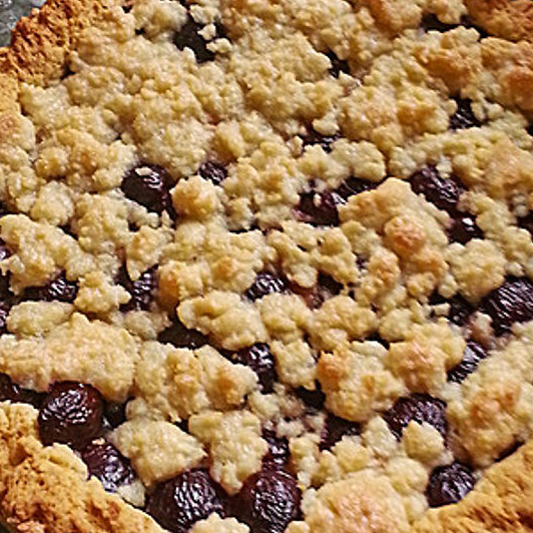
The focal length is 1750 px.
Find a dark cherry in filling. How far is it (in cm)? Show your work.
Pixel: (71, 415)
Endpoints: (42, 442), (95, 390)
Apparent size = √((95 − 42)² + (442 − 390)²) = 74 px
Physical size ≈ 2.2 cm
Depth = focal length × physical size / apparent size = 1750 × 2.2 / 74 = 52.0 cm
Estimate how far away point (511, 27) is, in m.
0.60
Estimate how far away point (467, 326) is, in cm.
54.7
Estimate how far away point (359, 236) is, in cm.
55.9
